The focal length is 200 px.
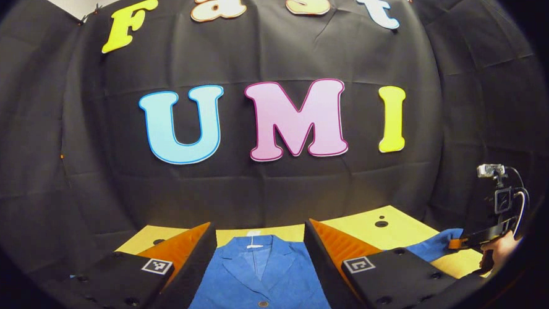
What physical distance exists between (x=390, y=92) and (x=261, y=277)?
2.886 feet

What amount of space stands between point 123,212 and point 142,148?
424mm

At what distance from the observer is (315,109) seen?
673 mm

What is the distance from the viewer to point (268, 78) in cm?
65.2

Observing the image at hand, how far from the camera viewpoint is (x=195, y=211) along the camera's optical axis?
0.763m

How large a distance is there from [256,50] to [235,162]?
0.478 meters

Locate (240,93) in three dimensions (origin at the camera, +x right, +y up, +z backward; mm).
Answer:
(-117, 246, -658)

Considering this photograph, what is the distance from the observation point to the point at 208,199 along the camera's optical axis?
0.752 m

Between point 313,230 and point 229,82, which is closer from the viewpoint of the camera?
point 313,230

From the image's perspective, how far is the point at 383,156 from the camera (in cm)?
73.1

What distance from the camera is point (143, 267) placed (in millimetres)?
61

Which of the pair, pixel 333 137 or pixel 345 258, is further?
pixel 333 137

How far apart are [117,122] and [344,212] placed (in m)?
1.099

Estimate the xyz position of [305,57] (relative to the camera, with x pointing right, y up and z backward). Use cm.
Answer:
(11.9, 40.2, -63.9)

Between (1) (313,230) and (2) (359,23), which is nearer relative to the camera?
(1) (313,230)

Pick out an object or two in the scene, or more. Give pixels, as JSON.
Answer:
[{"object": "blue jacket", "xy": [258, 296]}]

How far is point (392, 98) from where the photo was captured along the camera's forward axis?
677 millimetres

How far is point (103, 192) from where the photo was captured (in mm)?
680
